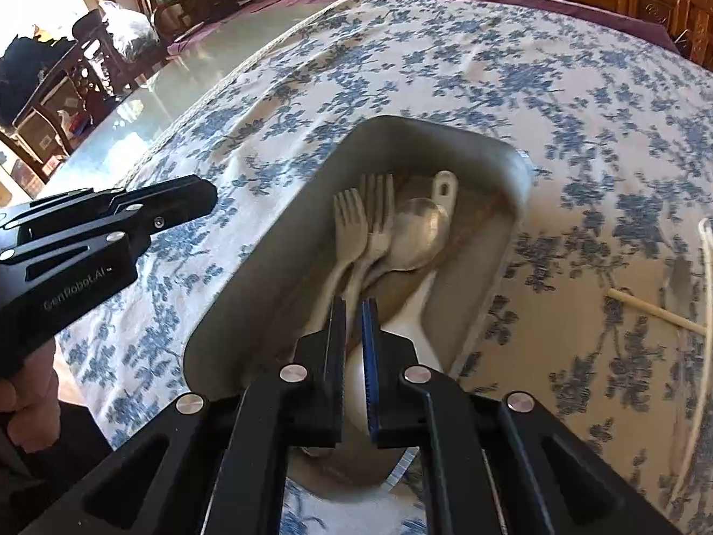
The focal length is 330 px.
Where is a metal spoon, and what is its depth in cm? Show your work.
Location: (423, 220)
Opposite edges: (394, 224), (443, 247)
Span in the image = √((443 − 394)² + (247 − 224)²) = 54 px
Actual span ≈ 3.3 cm
Distance from the camera = focal length × actual span ÷ span in the image = 330 × 3.3 ÷ 54 = 20.2 cm
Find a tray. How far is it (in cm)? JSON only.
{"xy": [247, 334], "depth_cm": 18.4}
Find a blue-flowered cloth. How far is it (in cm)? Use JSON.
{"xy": [578, 79], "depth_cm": 29.0}
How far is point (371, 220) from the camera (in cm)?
21.2
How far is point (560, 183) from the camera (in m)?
0.218
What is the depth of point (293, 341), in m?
0.196
